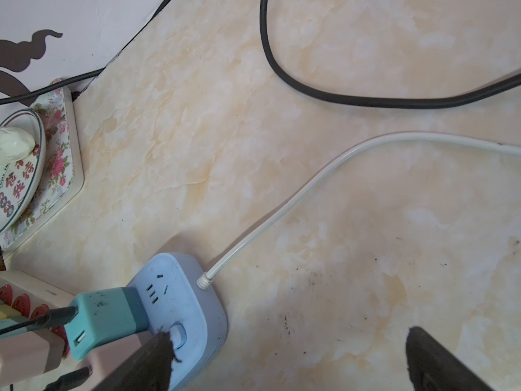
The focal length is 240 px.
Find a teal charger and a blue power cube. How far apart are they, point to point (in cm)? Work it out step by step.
Teal charger: pixel (105, 321), depth ≈ 18.4 cm
Blue power cube: pixel (183, 316), depth ≈ 20.1 cm
Difference in the image plane ≈ 5.2 cm
Depth difference = 20.1 - 18.4 = 1.7 cm
Distance = √(difference in the image plane² + depth difference²) = √(5.2² + 1.7²) = 5.5 cm
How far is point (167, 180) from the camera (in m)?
0.283
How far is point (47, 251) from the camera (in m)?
0.345
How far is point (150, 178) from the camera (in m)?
0.295
